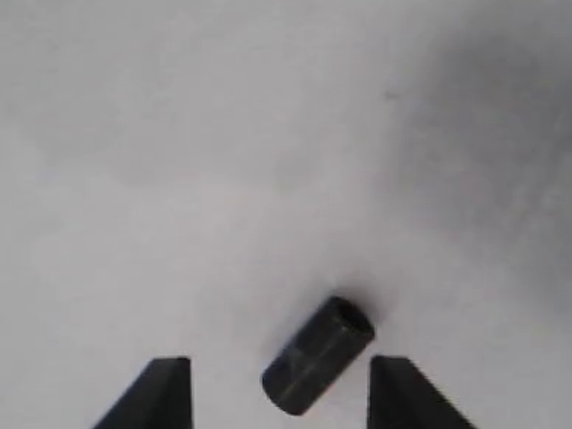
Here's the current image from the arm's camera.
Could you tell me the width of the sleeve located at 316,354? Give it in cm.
Close to 1.8 cm.
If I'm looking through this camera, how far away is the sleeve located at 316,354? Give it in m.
Somewhere near 0.214 m.
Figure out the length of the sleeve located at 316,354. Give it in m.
close to 0.039 m
